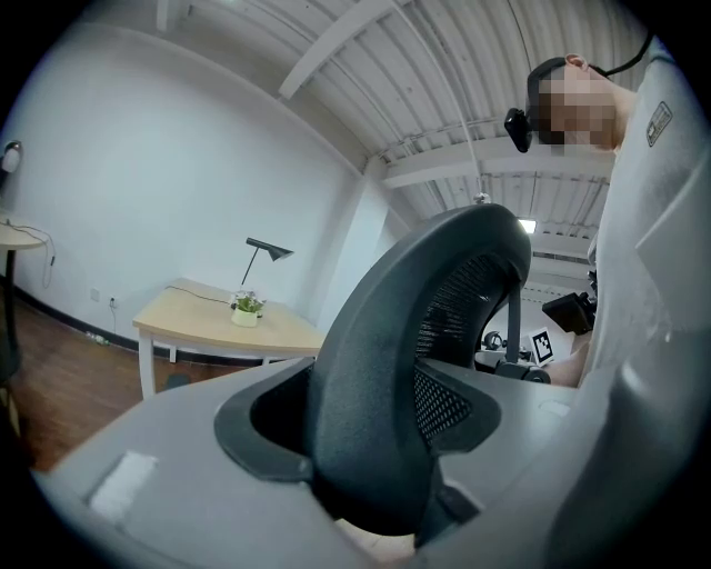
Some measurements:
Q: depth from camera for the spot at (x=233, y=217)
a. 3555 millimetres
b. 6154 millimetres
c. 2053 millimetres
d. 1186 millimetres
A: d.
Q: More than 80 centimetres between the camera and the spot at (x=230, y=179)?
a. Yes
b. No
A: a.
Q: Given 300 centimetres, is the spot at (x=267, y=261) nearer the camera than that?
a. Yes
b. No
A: a.
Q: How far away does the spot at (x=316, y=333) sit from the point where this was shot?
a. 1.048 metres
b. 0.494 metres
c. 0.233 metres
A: a.
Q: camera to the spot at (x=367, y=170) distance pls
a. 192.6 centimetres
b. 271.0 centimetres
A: a.
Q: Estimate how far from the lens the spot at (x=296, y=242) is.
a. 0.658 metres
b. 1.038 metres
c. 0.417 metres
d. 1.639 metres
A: d.
